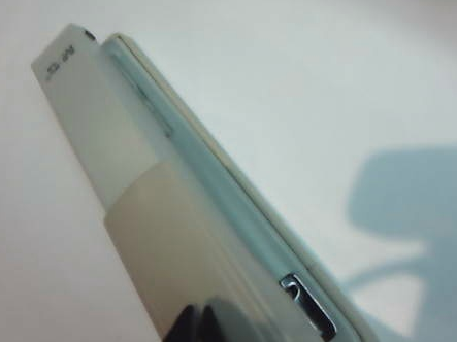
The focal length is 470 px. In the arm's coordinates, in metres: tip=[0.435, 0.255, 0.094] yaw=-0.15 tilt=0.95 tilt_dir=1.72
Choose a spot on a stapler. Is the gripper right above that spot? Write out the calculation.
Stapler: pixel (206, 241)
Going straight down, the gripper lands at: (213, 318)
Error right in the image ≈ -0.005 m
Error up in the image ≈ 0.017 m
Image right, in the arm's axes = (cos(yaw), sin(yaw)) = (cos(-0.15), sin(-0.15)) = (0.989, -0.149)
Image up, in the arm's axes = (-sin(yaw), cos(yaw)) = (0.149, 0.989)
Move = error right × image right + error up × image up = -0.005 × (0.989, -0.149) + 0.017 × (0.149, 0.989) = (-0.002, 0.018) m
Goal = tip + move = (0.435, 0.255) + (-0.002, 0.018) = (0.433, 0.273) m
Distance to move = √((-0.002)² + 0.018²) = 0.018 m
Lined up (within 0.02 m)? 0.018 < 0.02, so yes
